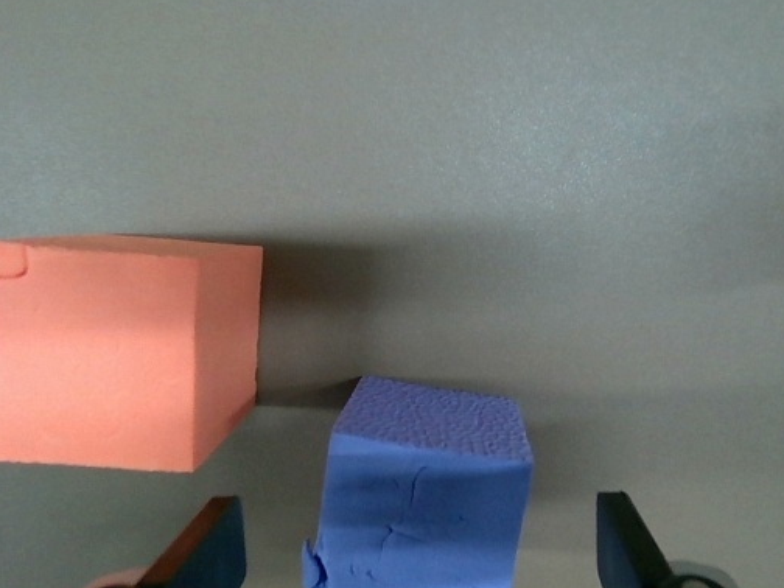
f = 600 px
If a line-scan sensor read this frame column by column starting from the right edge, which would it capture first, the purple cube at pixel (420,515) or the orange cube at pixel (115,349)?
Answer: The purple cube.
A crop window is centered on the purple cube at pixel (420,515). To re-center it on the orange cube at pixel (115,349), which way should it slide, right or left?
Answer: Left.
